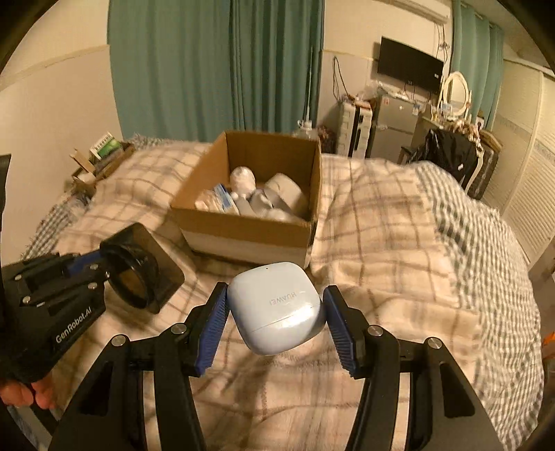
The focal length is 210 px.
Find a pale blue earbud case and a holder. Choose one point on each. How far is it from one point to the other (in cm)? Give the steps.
Pale blue earbud case: at (278, 307), depth: about 10.0 cm
Holder: at (146, 267), depth: about 12.9 cm
Offset in the image plane: about 9.3 cm
Depth offset = 12.9 - 10.0 = 2.9 cm
Total distance = sqrt(offset in the image plane^2 + depth offset^2) = sqrt(9.3^2 + 2.9^2) = 9.7 cm
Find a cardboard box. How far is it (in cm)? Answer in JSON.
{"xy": [243, 229], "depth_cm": 24.6}
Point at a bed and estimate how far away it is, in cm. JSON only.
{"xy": [399, 264], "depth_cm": 23.5}
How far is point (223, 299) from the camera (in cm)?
10.4
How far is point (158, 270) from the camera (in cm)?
14.0
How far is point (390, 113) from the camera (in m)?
1.483
